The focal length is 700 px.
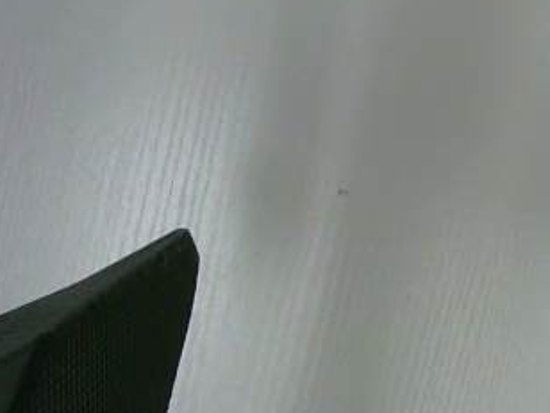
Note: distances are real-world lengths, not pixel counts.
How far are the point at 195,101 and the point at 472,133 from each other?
4.78 inches

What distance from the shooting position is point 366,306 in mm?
312

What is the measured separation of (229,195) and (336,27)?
0.086 meters

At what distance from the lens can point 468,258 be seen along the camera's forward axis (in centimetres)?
30.9

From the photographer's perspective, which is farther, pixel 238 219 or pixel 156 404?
pixel 238 219

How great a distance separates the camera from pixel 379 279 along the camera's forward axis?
12.23 inches

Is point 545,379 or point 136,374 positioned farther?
point 545,379

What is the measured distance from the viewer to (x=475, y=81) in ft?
0.990

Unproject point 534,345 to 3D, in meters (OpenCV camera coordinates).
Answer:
(0.119, 0.065, 0.313)

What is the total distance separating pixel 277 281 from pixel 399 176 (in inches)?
2.75

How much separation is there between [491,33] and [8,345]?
260 millimetres

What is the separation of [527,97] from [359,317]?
12.4 cm

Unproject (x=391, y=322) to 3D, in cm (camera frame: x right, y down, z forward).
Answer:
(5.2, 5.2, 31.2)

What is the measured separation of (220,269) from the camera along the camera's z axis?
31.1 cm

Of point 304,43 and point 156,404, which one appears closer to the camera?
point 156,404

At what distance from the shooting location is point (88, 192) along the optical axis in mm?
308

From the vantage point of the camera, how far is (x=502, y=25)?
299mm

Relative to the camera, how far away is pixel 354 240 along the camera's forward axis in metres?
0.309

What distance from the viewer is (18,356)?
0.091 meters

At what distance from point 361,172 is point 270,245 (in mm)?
50

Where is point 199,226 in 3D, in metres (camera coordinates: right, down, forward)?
(-0.031, 0.008, 0.309)
